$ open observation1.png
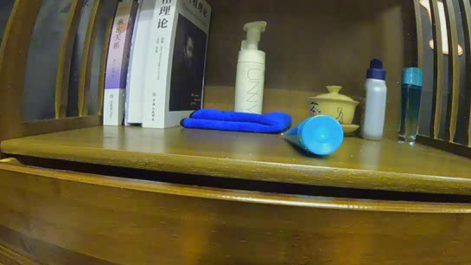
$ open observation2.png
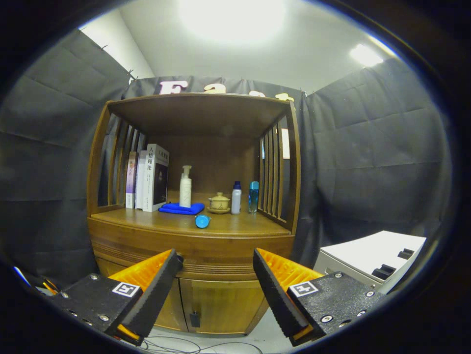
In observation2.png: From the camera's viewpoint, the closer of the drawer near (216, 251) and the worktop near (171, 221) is the drawer.
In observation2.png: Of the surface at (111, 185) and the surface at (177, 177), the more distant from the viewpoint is the surface at (177, 177).
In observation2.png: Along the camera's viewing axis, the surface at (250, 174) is 72.3 centimetres out.
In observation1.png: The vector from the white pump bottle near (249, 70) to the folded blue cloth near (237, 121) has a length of 10.2 centimetres.
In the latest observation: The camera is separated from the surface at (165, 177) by 63.1 centimetres.
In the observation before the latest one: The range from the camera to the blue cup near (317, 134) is 20.4 centimetres.
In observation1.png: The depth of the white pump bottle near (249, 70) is 43.1 centimetres.
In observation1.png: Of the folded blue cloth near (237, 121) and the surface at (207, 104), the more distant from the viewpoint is the surface at (207, 104).
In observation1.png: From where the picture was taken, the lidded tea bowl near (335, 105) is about 39.4 centimetres away.
